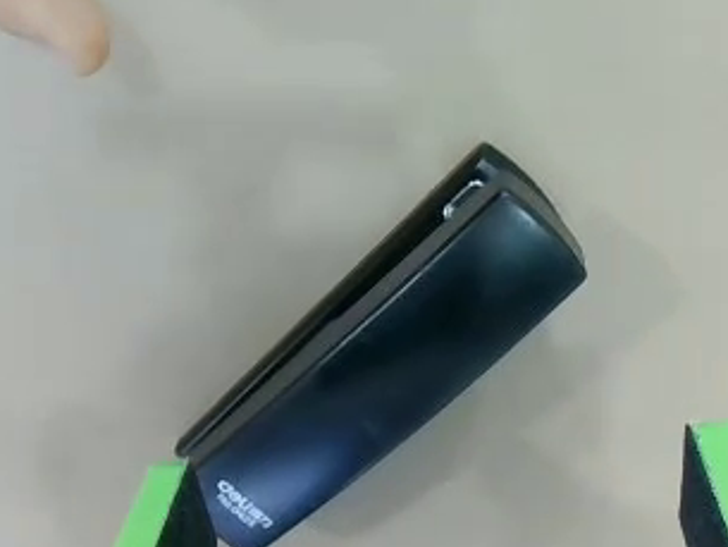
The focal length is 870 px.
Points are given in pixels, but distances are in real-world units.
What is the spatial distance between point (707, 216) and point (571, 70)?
0.06 meters

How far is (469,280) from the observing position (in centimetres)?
18.0

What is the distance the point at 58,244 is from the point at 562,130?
14.2cm

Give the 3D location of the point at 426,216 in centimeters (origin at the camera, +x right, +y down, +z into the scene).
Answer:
(1.6, -1.5, 22.2)

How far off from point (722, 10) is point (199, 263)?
0.537ft

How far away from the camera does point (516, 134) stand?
229mm

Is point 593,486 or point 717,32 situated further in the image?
point 593,486

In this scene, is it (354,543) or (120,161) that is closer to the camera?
(120,161)

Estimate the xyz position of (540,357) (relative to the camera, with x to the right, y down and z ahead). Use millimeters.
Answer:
(50, 24, 240)

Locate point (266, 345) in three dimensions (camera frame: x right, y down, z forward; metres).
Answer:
(-0.027, 0.020, 0.236)

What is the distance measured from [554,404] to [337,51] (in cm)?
11.6

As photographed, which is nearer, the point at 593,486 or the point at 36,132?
the point at 36,132

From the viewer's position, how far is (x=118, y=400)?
0.24 m

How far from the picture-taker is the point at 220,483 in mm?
199

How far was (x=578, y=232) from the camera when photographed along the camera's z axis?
0.770 feet

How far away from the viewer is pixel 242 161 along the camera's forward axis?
0.23 m

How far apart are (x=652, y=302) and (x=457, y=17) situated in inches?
3.84

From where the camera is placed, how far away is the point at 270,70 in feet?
0.73

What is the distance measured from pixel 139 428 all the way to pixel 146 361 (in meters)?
0.02

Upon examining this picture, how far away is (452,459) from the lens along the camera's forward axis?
24.5cm

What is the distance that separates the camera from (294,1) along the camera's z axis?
0.22 meters
